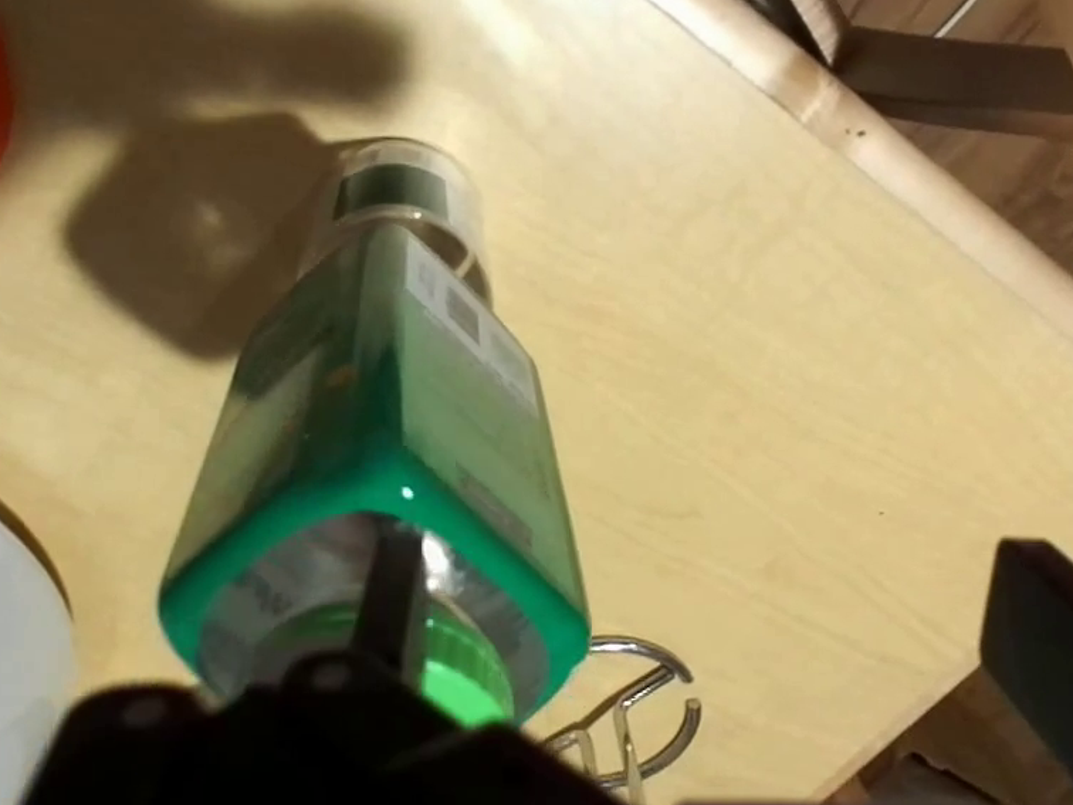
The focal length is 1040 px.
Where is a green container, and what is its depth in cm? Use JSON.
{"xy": [383, 423], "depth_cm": 23.4}
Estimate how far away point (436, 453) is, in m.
0.237
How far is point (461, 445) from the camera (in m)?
0.253
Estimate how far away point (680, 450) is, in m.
0.601
